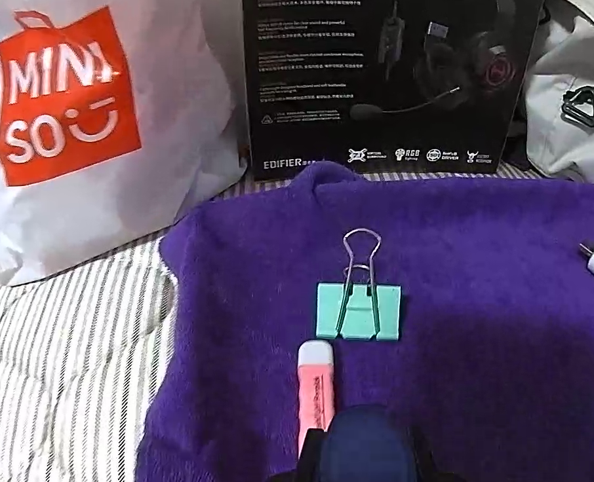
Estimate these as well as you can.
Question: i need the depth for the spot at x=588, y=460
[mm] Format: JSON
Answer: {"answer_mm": 131}

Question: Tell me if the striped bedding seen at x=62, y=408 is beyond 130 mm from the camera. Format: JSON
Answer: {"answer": true}

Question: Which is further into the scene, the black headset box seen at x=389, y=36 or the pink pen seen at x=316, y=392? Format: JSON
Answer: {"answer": "black headset box"}

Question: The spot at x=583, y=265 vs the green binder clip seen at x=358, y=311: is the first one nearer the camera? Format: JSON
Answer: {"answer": false}

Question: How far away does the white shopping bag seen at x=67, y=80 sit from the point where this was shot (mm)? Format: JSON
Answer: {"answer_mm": 165}

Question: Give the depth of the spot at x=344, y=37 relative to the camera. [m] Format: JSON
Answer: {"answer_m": 0.248}

